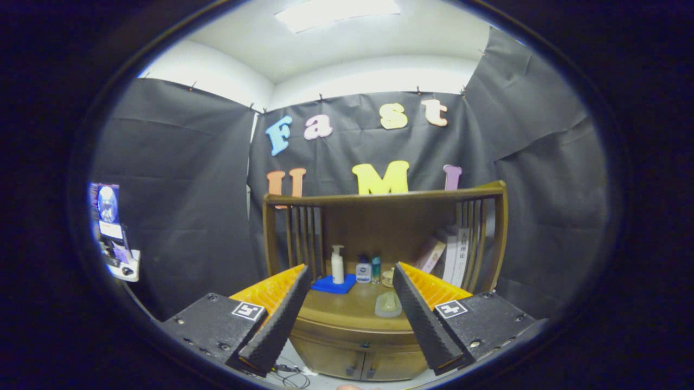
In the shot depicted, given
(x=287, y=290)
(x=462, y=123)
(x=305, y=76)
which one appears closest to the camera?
(x=287, y=290)

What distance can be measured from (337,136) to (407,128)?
49.3cm

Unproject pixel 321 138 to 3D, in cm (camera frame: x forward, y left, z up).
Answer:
(117.8, 21.5, 48.0)

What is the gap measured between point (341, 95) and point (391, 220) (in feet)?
4.256

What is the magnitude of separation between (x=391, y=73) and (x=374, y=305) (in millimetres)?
2317

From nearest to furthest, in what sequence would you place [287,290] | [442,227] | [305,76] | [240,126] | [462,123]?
1. [287,290]
2. [442,227]
3. [462,123]
4. [240,126]
5. [305,76]

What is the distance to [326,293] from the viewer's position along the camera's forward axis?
524mm

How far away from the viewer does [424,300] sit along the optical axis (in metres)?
0.078

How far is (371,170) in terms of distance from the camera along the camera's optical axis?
3.565 ft

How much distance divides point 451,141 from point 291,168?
1.129 meters

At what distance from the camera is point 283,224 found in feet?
3.583

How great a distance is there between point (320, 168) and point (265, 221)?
780 mm

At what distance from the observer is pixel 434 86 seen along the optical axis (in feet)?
3.778

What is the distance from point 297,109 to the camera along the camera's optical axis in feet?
4.210

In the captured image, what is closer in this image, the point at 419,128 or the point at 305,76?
the point at 419,128

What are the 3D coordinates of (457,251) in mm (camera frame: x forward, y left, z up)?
(419, -311, -181)

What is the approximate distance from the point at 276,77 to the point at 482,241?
3307 millimetres

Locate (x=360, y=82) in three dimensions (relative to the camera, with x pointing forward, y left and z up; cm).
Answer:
(158.3, -10.4, 151.5)

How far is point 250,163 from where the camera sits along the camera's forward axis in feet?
3.979

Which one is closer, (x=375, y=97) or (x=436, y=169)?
(x=436, y=169)

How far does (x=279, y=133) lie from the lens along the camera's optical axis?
1248 millimetres

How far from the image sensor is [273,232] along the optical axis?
432 millimetres

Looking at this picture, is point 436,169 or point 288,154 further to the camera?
point 288,154
